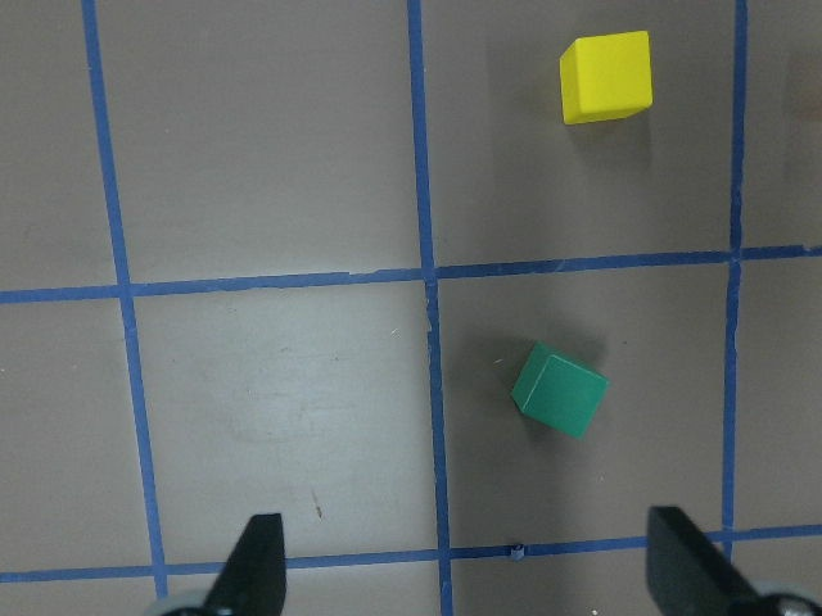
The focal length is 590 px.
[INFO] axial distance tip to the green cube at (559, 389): 0.27 meters.
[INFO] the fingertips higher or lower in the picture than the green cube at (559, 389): Lower.
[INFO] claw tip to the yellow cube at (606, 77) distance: 0.35 meters.
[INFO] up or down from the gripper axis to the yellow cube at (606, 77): Up.
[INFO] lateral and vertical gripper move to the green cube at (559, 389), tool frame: 0.09 meters to the right, 0.03 meters down.
